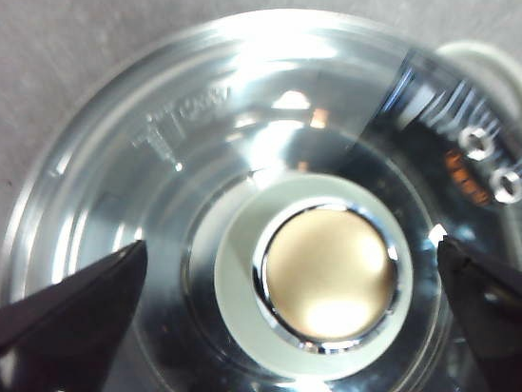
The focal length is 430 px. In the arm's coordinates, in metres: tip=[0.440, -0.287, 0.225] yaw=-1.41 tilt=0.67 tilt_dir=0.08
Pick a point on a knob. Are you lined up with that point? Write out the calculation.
Knob: pixel (315, 272)
Spot straight below the gripper: (295, 269)
Error right in the image ≈ 0.006 m
Error up in the image ≈ -0.001 m
Image right, in the arm's axes = (cos(yaw), sin(yaw)) = (cos(-1.41), sin(-1.41)) = (0.160, -0.987)
Image up, in the arm's axes = (-sin(yaw), cos(yaw)) = (0.987, 0.160)
Move = error right × image right + error up × image up = 0.006 × (0.160, -0.987) + (-0.001) × (0.987, 0.160) = (0.000, -0.006) m
Goal = tip + move = (0.440, -0.287) + (0.000, -0.006) = (0.440, -0.293) m
Length of the move = √(0.000² + (-0.006)²) = 0.006 m
Lined up (within 0.02 m)? 0.006 < 0.02, so yes
